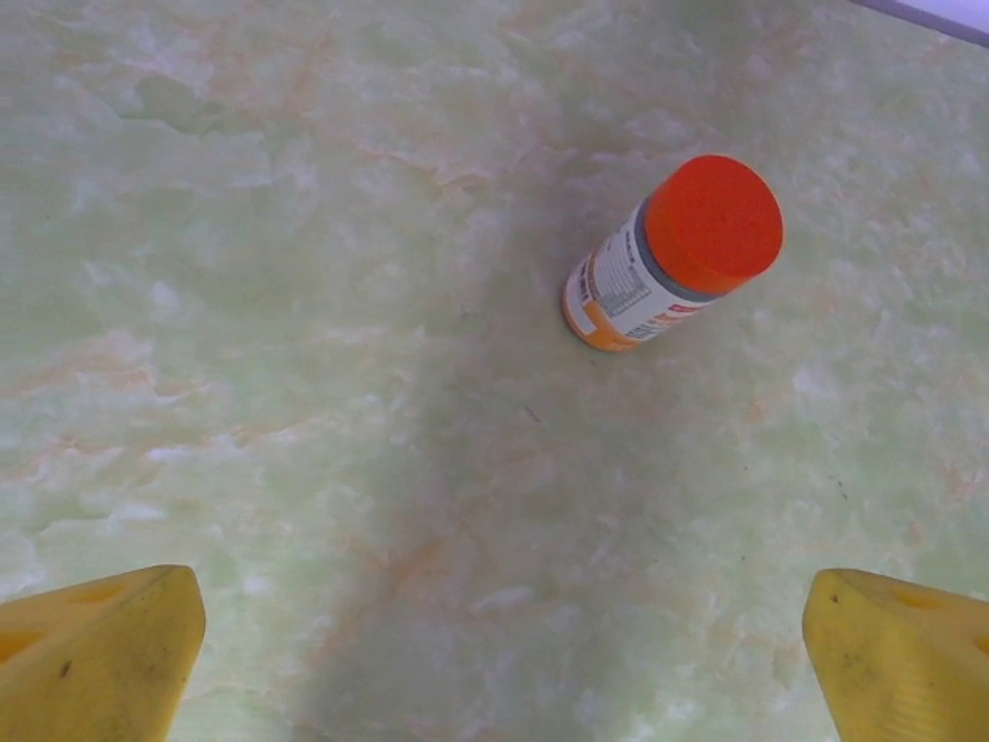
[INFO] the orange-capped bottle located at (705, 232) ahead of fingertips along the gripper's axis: 15.6 cm
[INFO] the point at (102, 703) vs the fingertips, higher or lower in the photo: lower
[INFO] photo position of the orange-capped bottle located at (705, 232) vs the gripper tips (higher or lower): higher
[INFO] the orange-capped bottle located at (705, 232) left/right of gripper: right
